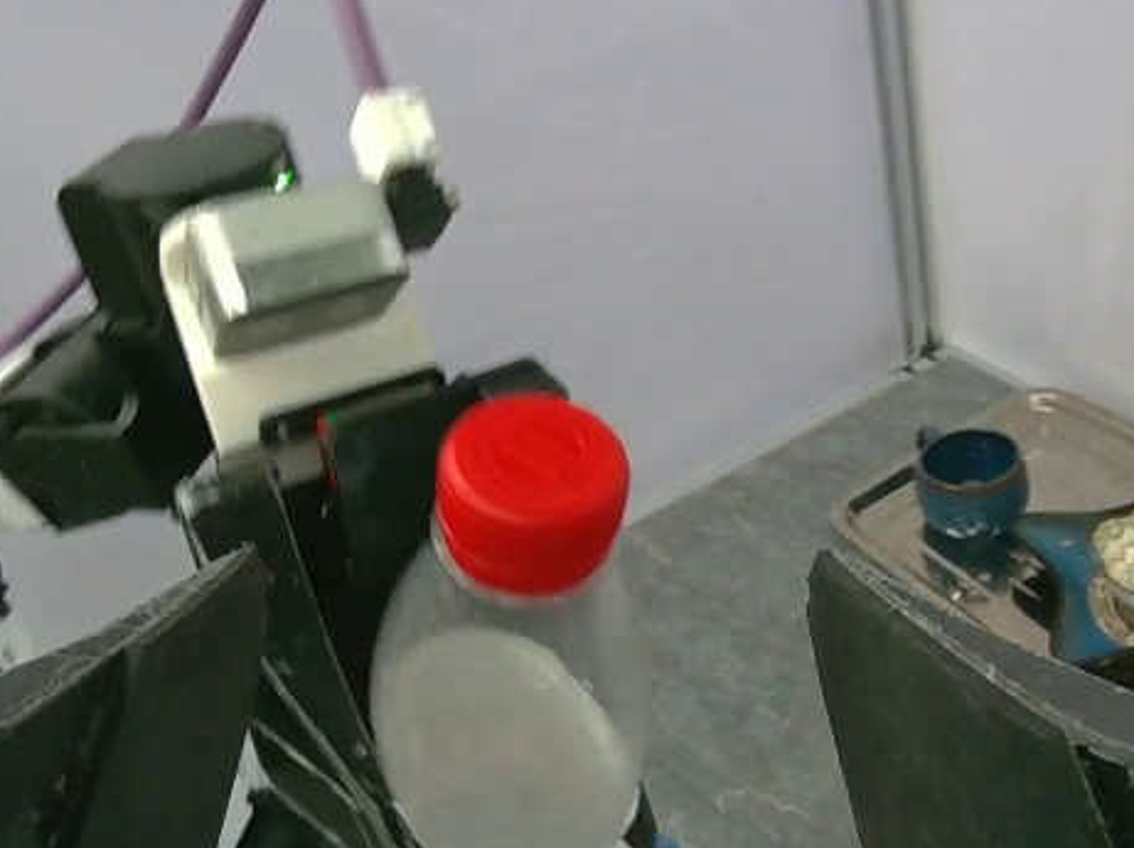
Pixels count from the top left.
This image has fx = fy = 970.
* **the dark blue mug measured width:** 8.1 cm
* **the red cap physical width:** 3.1 cm
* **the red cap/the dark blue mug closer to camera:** the red cap
